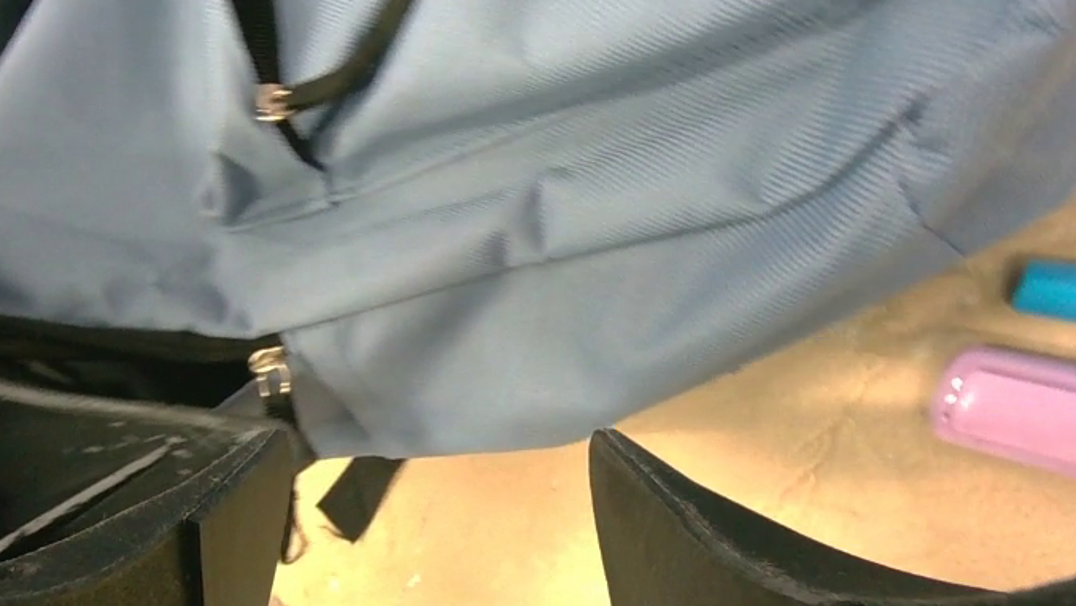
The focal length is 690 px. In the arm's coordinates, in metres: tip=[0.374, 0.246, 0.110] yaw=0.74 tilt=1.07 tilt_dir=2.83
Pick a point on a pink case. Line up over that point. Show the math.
Pink case: pixel (1024, 407)
Spot straight below the gripper: (532, 431)
Error right in the image ≈ 0.094 m
Error up in the image ≈ 0.008 m
Image right, in the arm's axes = (cos(yaw), sin(yaw)) = (cos(0.74), sin(0.74)) = (0.738, 0.674)
Image up, in the arm's axes = (-sin(yaw), cos(yaw)) = (-0.674, 0.738)
Move = error right × image right + error up × image up = 0.094 × (0.738, 0.674) + 0.008 × (-0.674, 0.738) = (0.064, 0.069) m
New position = tip + move = (0.374, 0.246) + (0.064, 0.069) = (0.438, 0.315) m
Distance to move = √(0.064² + 0.069²) = 0.094 m
Already lined up (within 0.02 m)? 0.094 ≥ 0.02, so no
